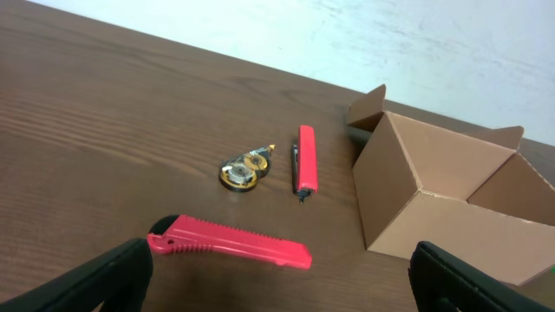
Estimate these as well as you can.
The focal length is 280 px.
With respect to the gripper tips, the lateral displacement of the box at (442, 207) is 0.147 meters to the right.
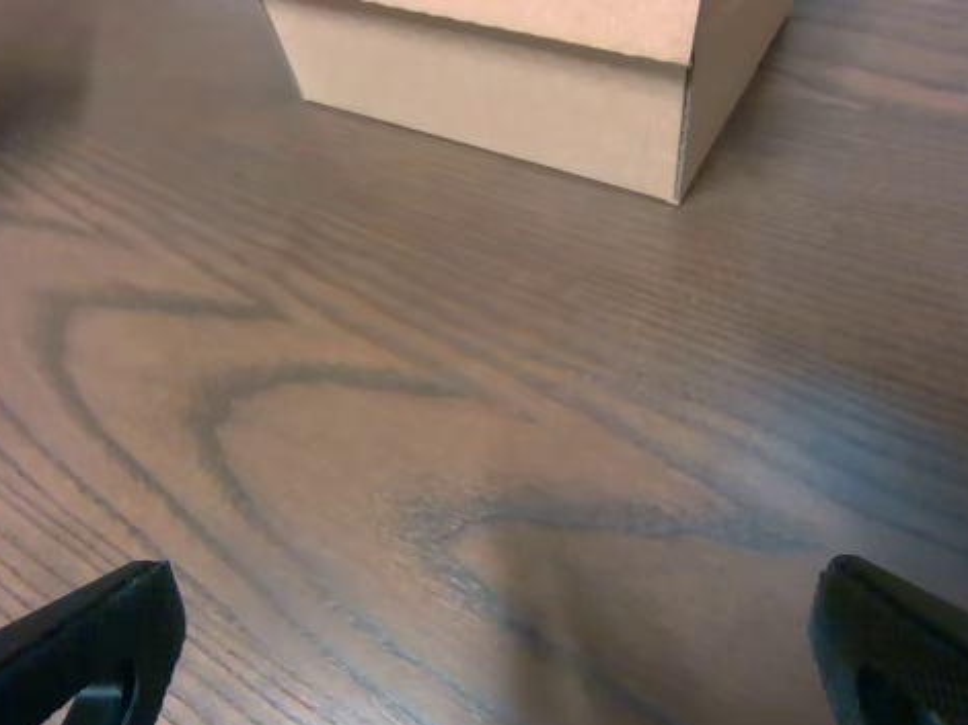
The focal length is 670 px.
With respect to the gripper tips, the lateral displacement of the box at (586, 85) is 0.031 meters to the right.
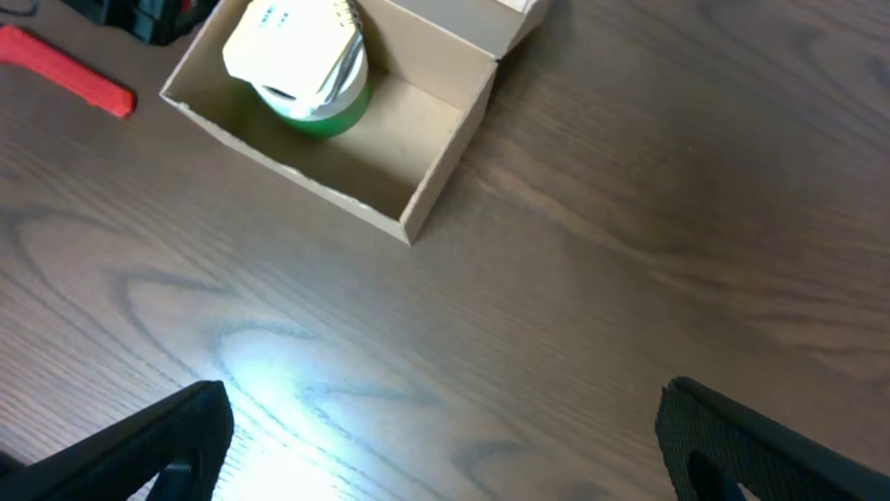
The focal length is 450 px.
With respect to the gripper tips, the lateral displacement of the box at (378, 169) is 0.057 meters to the left.
